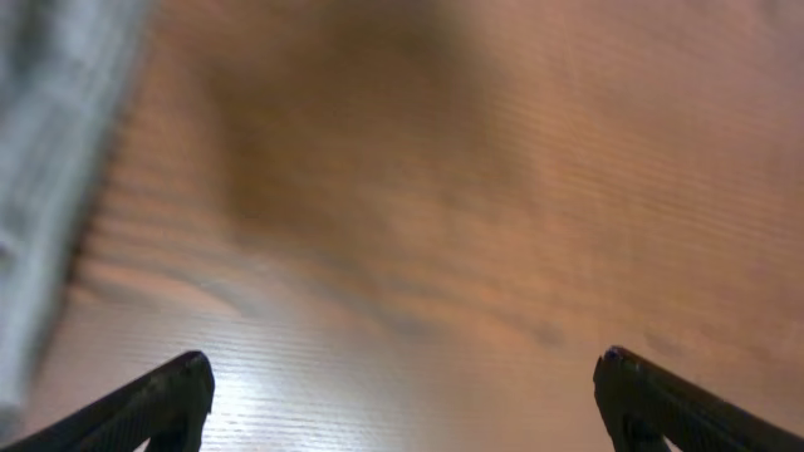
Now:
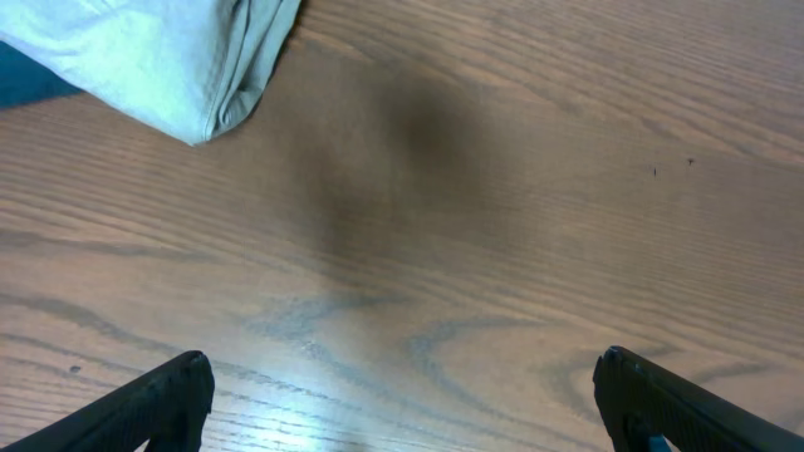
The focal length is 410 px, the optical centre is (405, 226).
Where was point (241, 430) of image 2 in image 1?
out of view
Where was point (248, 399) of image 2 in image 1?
out of view
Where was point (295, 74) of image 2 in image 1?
[93, 354]
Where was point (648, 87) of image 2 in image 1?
[659, 286]
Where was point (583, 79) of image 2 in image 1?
[574, 288]
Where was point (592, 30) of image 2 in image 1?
[594, 203]
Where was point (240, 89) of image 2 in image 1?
out of view
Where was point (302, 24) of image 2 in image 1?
[95, 250]
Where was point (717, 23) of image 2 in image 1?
[755, 171]
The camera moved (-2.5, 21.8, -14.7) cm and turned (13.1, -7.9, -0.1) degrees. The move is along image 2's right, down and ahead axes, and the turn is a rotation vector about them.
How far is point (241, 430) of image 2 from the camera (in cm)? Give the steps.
Same point in image 1: out of view, so can't triangulate
Depth by eye ≈ 27.0 cm
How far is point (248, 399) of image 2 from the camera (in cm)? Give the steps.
Same point in image 1: out of view, so can't triangulate
Depth by eye ≈ 27.4 cm
